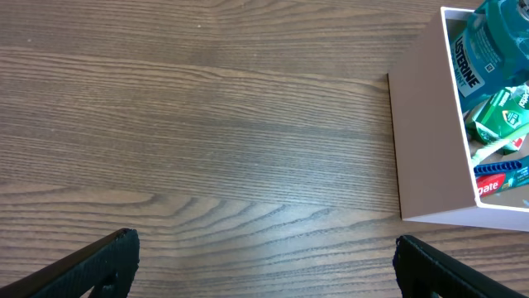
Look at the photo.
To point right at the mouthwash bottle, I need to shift 0.18 m to the right and 0.05 m up.
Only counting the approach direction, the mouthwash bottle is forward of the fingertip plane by 0.16 m.
